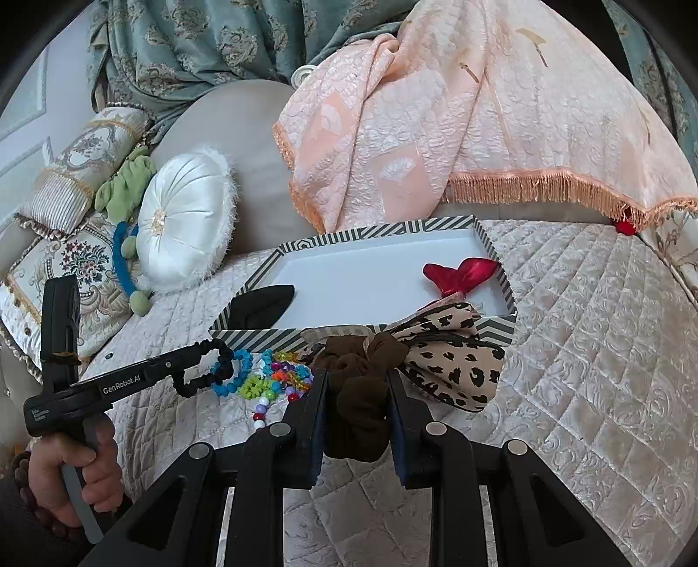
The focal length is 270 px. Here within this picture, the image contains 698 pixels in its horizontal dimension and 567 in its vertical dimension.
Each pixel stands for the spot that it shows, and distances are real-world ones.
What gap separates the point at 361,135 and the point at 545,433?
0.510 meters

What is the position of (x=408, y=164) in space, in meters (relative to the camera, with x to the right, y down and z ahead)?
(0.096, -0.246, 0.399)

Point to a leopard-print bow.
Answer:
[441, 353]

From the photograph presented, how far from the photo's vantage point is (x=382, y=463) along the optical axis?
0.159 meters

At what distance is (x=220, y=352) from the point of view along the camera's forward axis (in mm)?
256

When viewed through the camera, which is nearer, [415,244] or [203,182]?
[415,244]

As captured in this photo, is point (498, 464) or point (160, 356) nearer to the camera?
point (498, 464)

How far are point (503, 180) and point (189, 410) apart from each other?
545 mm

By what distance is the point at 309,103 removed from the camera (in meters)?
0.438

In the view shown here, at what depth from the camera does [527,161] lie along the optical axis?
12.56 inches

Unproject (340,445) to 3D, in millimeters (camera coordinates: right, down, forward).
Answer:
(-4, 56, 101)

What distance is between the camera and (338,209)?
49.7 cm

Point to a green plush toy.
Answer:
(127,183)

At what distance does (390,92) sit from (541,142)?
0.288m

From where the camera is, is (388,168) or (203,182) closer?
(388,168)

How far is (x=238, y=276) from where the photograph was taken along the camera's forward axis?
1.696ft

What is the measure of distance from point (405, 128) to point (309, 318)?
35.9 centimetres

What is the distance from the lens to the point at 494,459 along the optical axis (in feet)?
0.210

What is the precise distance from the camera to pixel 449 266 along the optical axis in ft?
1.065
